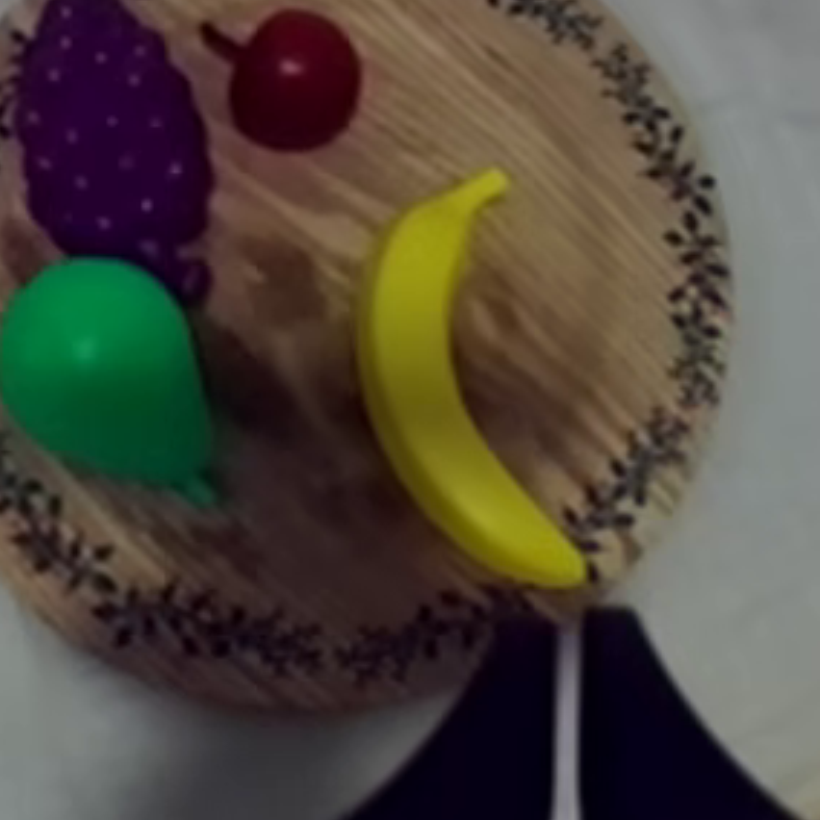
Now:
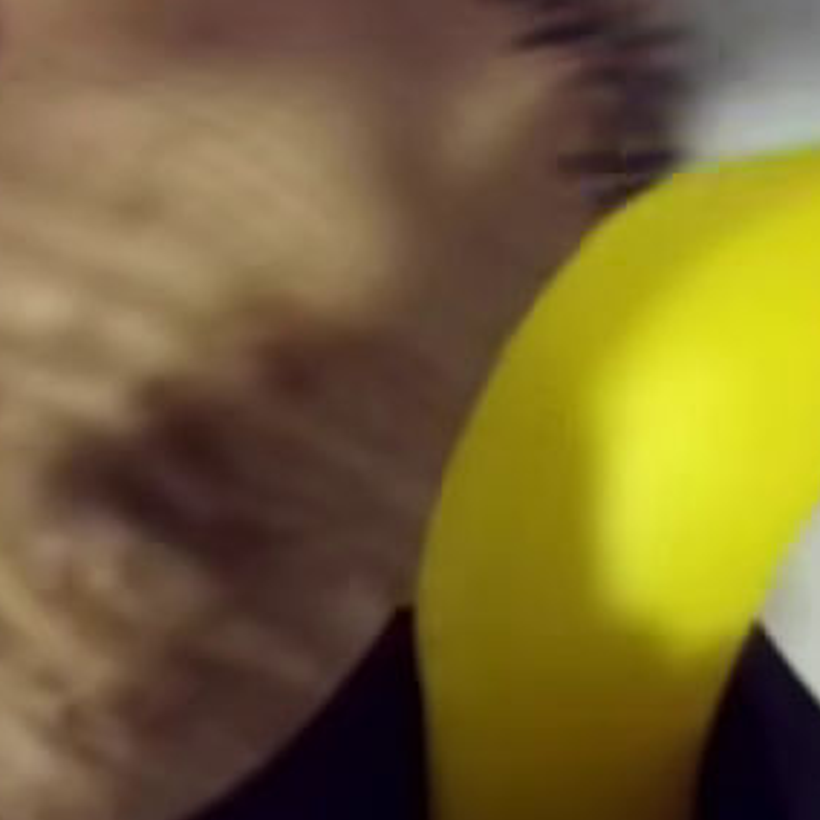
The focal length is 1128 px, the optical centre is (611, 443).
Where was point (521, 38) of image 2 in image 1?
[641, 172]
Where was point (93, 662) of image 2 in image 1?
[355, 461]
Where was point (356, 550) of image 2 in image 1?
[524, 416]
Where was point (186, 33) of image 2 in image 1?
[473, 131]
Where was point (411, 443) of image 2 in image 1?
[563, 362]
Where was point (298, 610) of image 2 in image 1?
[486, 446]
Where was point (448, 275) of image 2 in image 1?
[593, 279]
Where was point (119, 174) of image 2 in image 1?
[427, 193]
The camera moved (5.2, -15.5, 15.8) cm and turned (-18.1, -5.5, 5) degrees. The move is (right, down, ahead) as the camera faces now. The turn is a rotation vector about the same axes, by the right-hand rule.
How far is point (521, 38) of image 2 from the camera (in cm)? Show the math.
Same point in image 1: (641, 172)
Lens distortion: too large to triangulate
Depth ≈ 20.6 cm
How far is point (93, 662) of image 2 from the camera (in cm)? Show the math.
Same point in image 1: (355, 461)
Lens distortion: too large to triangulate
Depth ≈ 21.4 cm
